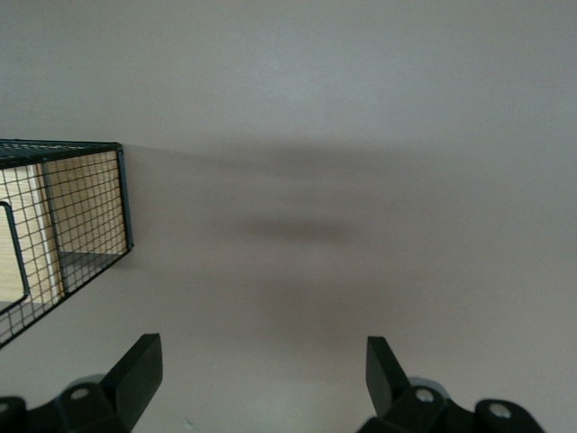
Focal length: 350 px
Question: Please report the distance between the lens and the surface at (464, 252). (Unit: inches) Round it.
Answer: ~19 inches

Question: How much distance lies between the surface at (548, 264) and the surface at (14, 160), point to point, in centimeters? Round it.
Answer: ~65 centimeters

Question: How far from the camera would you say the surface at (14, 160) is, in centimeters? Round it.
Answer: ~31 centimeters

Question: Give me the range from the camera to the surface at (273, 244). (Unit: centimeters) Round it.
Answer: ~51 centimeters

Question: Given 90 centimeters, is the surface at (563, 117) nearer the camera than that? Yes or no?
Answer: Yes

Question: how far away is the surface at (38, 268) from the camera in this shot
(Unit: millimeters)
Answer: ~345 millimeters

